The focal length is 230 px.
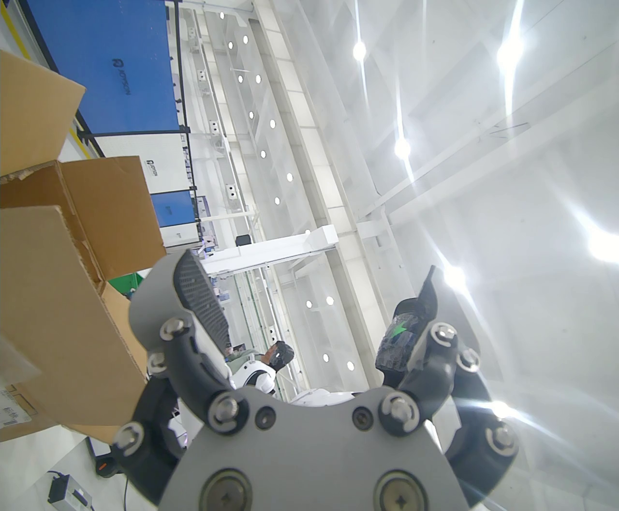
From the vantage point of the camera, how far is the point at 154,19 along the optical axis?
1605mm

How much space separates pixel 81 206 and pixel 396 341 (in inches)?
27.84

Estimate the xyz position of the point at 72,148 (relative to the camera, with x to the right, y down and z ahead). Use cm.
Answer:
(-243.8, -106.4, 212.4)

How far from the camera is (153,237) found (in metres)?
0.471

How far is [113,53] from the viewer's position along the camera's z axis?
1.730 m

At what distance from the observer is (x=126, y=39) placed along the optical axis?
1669mm

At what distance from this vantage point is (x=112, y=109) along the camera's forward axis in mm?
2188

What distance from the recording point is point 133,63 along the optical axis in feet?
6.081

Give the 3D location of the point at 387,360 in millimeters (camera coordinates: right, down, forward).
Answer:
(166, 245, 535)

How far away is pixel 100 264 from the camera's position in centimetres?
41.2

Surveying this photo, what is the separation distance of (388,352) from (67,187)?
719 millimetres

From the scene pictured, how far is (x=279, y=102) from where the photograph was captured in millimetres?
6090

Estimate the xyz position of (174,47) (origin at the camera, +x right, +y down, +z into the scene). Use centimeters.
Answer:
(-130.8, -191.5, 197.6)

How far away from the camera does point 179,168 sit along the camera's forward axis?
3302 millimetres

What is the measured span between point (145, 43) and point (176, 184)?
2.122 m

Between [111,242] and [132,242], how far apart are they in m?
0.034
